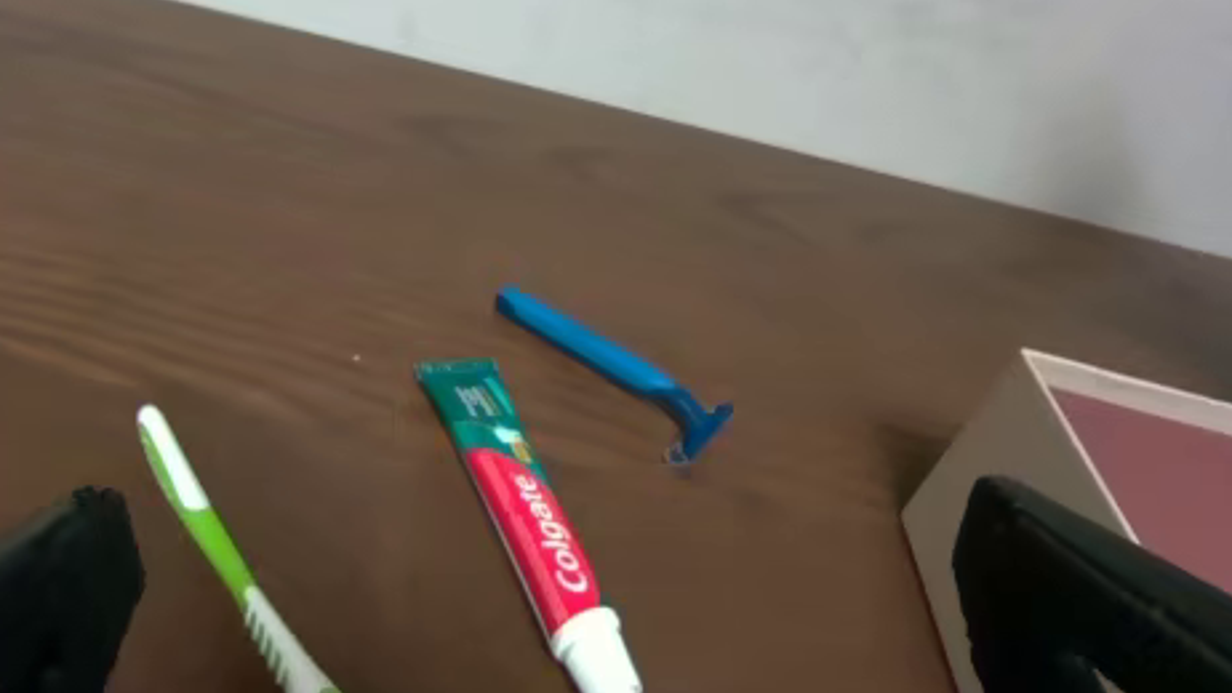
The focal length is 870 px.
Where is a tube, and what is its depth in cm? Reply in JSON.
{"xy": [462, 382], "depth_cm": 33.4}
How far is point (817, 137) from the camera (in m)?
0.629
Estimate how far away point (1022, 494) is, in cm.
8.6
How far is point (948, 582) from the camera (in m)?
0.303
